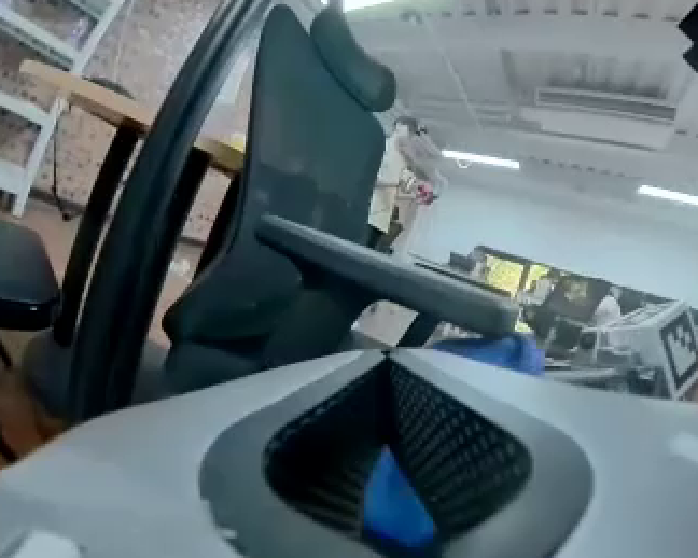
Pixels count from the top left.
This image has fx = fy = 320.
Along the viewing direction, how far away is the spot at pixel (141, 54)?
Answer: around 1.89 meters
how much further back is the spot at pixel (343, 197) compared to the spot at pixel (115, 300)
Answer: around 0.39 meters
Need depth of the spot at pixel (627, 147) from the camera.
Answer: around 2.80 meters
How far is the spot at pixel (660, 347) from me, looking through this camera?
Answer: around 0.19 meters
What's the range from the camera to the spot at pixel (643, 5)?
Answer: around 1.21 meters
How far does the camera sit from the spot at pixel (138, 85)?
Answer: around 2.00 meters
how far the spot at pixel (138, 85) from the spot at pixel (343, 197)
Answer: around 2.42 meters
